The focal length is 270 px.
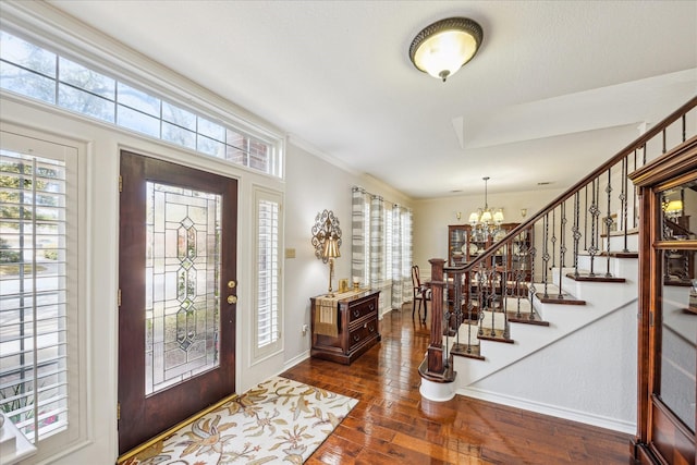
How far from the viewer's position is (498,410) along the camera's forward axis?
241 centimetres

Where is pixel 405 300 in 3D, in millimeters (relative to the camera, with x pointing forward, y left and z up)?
(6926, -1460, -1724)

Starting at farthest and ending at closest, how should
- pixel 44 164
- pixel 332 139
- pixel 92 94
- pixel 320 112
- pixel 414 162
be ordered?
pixel 414 162 → pixel 332 139 → pixel 320 112 → pixel 92 94 → pixel 44 164

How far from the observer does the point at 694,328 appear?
131cm

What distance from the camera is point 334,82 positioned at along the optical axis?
7.09 ft

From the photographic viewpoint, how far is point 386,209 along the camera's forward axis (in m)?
5.91

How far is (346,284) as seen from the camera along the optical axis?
411 cm

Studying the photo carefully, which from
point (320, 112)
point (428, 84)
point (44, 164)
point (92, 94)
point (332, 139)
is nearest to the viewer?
point (44, 164)

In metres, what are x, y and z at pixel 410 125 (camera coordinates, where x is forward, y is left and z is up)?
(2.97, -0.67, 1.17)

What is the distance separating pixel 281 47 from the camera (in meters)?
1.78

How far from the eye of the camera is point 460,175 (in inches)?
204

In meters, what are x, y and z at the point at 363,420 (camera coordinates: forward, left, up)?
(2.23, -0.12, -1.55)

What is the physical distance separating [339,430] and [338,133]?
9.57 feet

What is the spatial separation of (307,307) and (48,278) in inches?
97.1

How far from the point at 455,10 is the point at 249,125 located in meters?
2.04

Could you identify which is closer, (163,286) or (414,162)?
(163,286)

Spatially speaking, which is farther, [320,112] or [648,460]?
[320,112]

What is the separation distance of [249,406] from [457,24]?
325 cm

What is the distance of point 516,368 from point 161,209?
3.30 meters

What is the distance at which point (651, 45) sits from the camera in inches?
68.9

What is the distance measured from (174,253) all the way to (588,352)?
3477 mm

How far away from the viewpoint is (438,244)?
754cm

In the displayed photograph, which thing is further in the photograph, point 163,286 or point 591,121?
point 591,121
